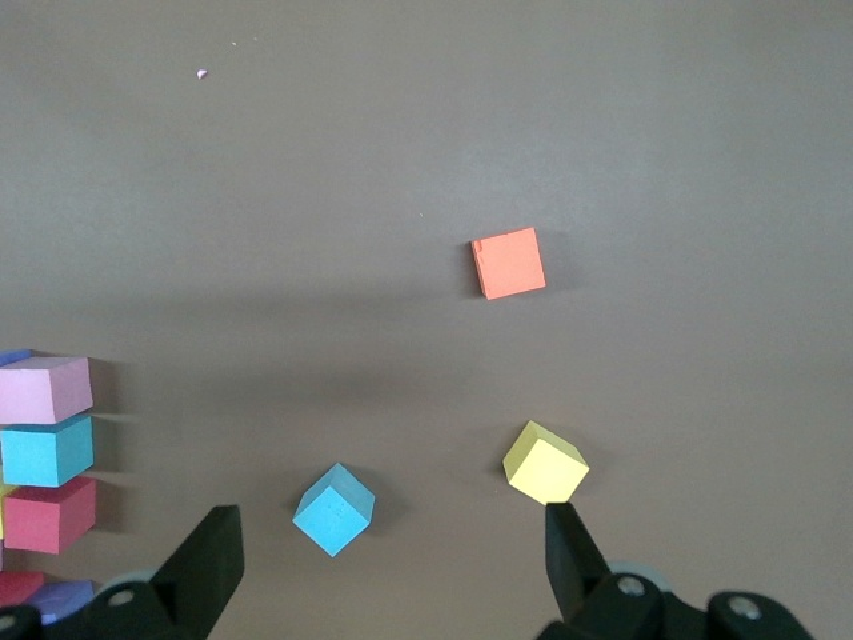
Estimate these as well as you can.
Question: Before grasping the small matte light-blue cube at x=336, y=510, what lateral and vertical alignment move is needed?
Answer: 3.3 inches left; 7.2 inches down

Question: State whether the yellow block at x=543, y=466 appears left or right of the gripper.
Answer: right

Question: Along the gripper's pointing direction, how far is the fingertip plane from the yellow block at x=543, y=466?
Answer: about 14.1 inches

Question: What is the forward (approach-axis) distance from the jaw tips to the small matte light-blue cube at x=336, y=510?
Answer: about 14.4 inches

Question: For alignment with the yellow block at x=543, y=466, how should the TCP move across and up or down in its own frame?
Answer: 5.2 inches right; 5.2 inches down

